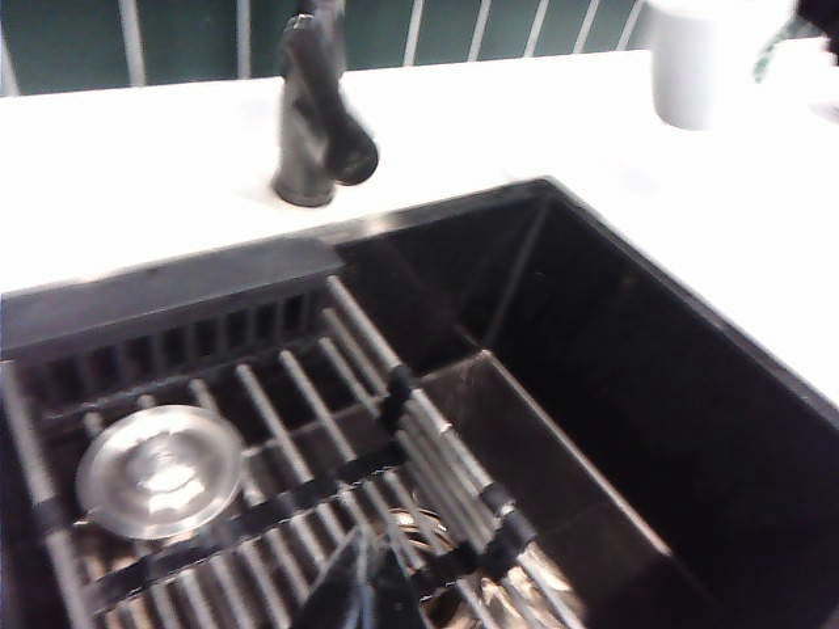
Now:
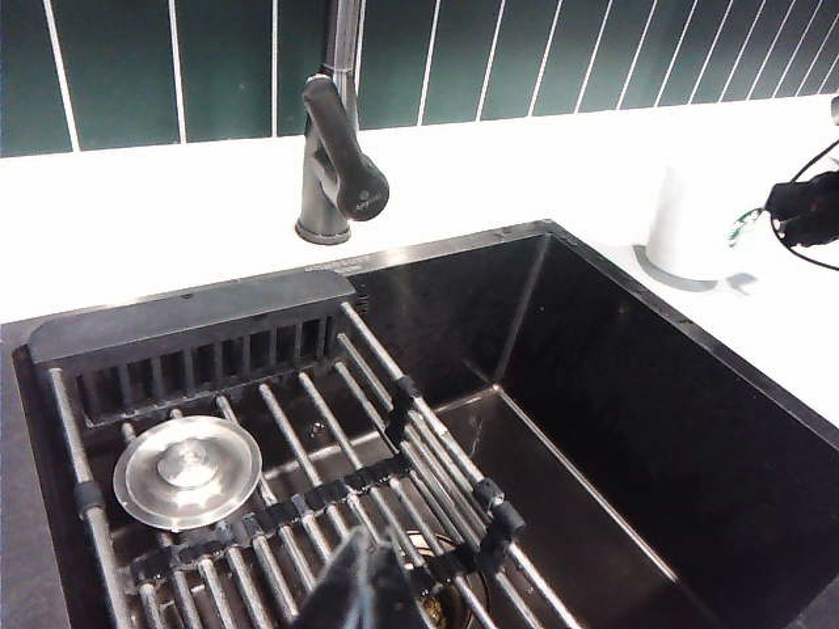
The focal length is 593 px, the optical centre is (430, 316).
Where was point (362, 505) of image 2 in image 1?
[356, 499]
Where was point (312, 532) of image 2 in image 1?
[303, 533]
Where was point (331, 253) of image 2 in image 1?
[313, 217]
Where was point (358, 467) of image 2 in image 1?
[350, 458]
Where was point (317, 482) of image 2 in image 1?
[307, 478]
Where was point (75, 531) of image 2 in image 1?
[34, 551]
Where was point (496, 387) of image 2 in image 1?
[486, 352]
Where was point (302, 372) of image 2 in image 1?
[284, 350]
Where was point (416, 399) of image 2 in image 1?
[414, 390]
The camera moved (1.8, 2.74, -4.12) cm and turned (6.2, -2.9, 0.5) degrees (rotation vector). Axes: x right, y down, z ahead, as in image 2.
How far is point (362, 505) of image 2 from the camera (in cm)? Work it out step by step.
Same point in image 1: (356, 499)
Lens distortion: small
Corrected for the turn = (356, 499) rotated by (-6.2, 2.9, -0.5) degrees = (386, 571)
Shift in y = 571 - 505 = 66 px
Pixels from centre = 571 - 316 = 255 px
Depth = (focal length * move down - pixels from centre * move ahead) / shift = (593 * 2.74 - 255 * (-4.12)) / 66 = (1624.82 - (-1050.6)) / 66 = 2675.42 / 66 = 40.5 cm
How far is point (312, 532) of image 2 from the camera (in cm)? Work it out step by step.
Same point in image 1: (303, 533)
Lens distortion: small
Corrected for the turn = (303, 533) rotated by (-6.2, 2.9, -0.5) degrees = (331, 608)
Shift in y = 608 - 532 = 76 px
Pixels from centre = 608 - 316 = 292 px
Depth = (focal length * move down - pixels from centre * move ahead) / shift = (593 * 2.74 - 292 * (-4.12)) / 76 = (1624.82 - (-1203.04)) / 76 = 2827.86 / 76 = 37.2 cm
